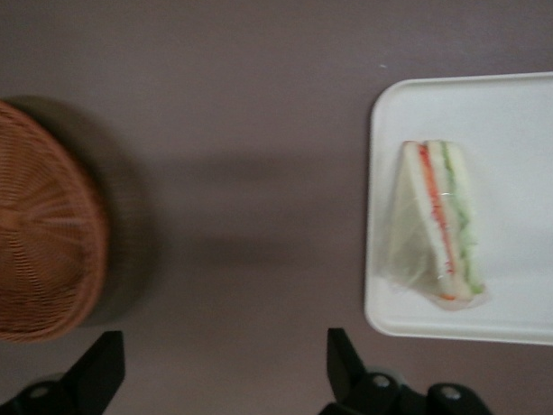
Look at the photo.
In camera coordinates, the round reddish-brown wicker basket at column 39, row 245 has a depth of 424 millimeters.
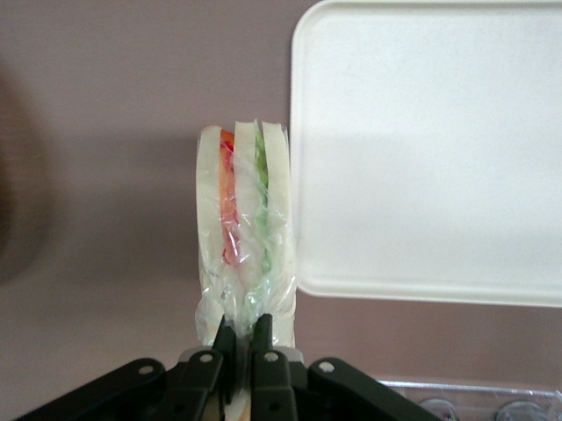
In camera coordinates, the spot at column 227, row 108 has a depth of 308 millimeters.
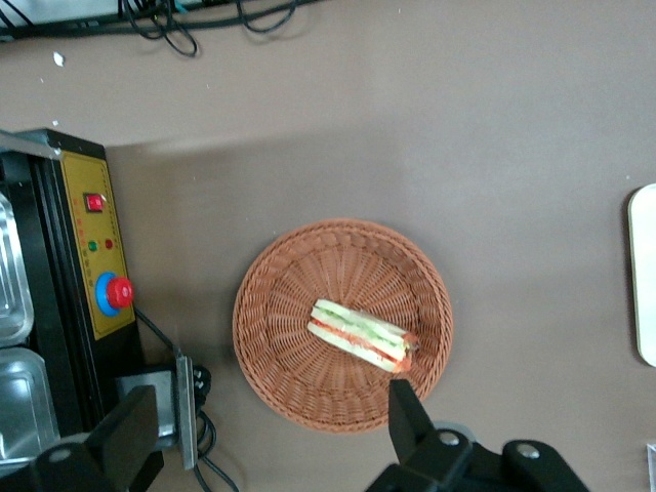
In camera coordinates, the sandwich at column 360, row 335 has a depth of 495 millimeters.
